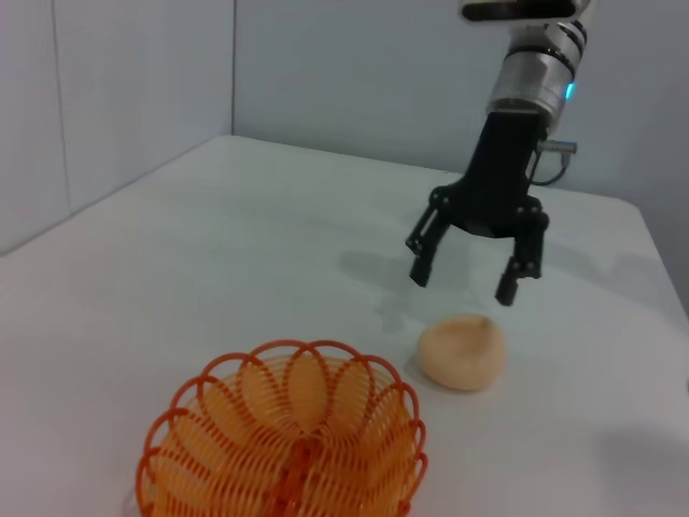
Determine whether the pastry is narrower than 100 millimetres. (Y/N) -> Y
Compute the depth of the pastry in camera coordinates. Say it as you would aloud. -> four hundred fifty-five millimetres
